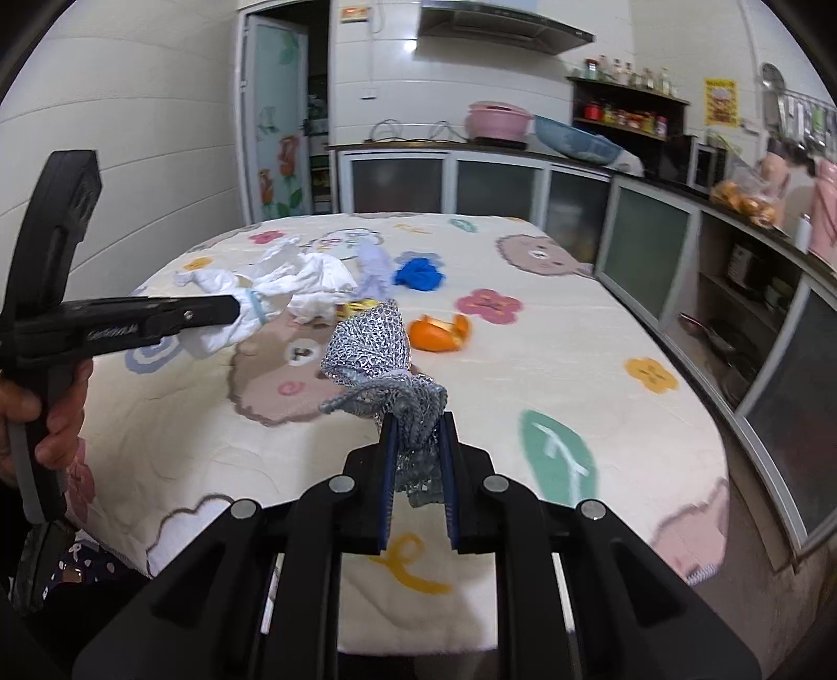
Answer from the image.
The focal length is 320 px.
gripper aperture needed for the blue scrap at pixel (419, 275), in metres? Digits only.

0.06

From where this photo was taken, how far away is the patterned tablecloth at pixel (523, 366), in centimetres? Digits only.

30

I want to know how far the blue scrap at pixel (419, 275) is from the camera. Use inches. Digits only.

16

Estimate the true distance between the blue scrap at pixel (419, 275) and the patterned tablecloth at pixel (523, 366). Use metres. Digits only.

0.19

